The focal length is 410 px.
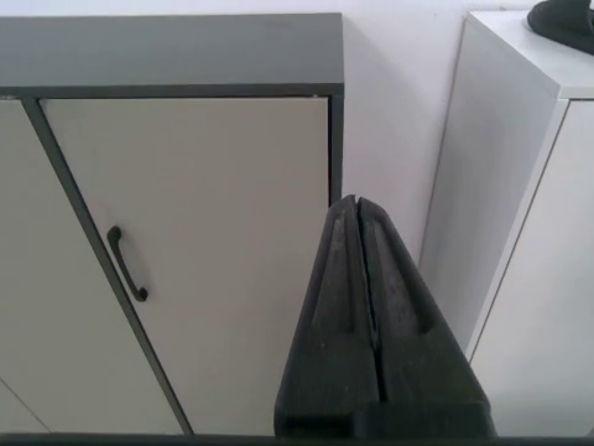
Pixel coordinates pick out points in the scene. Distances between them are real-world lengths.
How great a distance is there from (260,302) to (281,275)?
42 mm

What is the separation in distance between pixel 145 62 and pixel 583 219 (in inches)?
13.01

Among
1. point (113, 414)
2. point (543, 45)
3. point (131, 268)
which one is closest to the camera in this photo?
point (543, 45)

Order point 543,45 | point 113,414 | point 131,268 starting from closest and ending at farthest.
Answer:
point 543,45
point 131,268
point 113,414

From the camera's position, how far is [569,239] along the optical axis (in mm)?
283

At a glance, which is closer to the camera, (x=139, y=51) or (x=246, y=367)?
(x=139, y=51)

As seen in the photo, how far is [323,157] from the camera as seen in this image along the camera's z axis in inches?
10.48

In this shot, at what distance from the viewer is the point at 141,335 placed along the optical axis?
0.408 meters

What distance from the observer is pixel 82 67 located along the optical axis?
289 millimetres

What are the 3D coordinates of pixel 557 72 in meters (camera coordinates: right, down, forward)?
(0.158, -0.092, 0.235)

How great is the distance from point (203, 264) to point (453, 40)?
0.317m

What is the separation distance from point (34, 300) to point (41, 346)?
78mm

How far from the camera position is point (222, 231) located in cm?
31.4

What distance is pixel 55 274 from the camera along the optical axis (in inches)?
14.15

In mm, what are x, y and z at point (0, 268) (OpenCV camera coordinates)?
(-252, 39, 359)

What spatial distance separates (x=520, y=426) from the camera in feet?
1.567

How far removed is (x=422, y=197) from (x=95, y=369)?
0.433 metres

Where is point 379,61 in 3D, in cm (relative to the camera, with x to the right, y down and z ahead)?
(8.4, -16.4, 40.8)

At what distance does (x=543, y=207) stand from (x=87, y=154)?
0.313 metres

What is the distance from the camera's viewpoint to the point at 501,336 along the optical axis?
36.1cm

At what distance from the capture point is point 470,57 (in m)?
0.359

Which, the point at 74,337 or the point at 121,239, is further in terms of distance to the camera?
the point at 74,337
